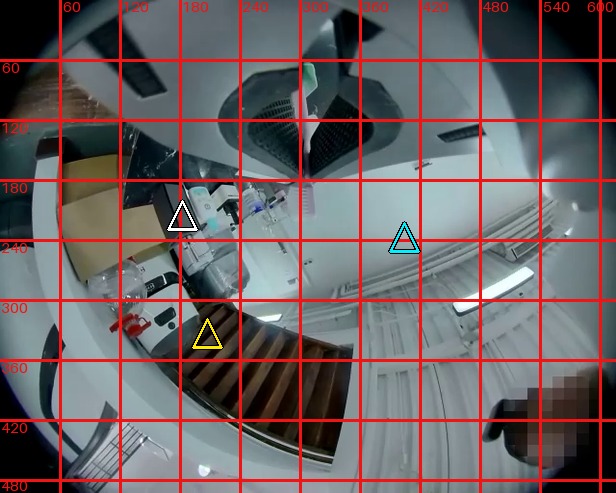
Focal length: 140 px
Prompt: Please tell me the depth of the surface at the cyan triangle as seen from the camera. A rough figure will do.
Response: It's 2.3 metres away.

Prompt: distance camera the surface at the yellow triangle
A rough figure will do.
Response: It's roughly 1.7 metres from the lens.

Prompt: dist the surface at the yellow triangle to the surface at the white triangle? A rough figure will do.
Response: roughly 2.2 metres

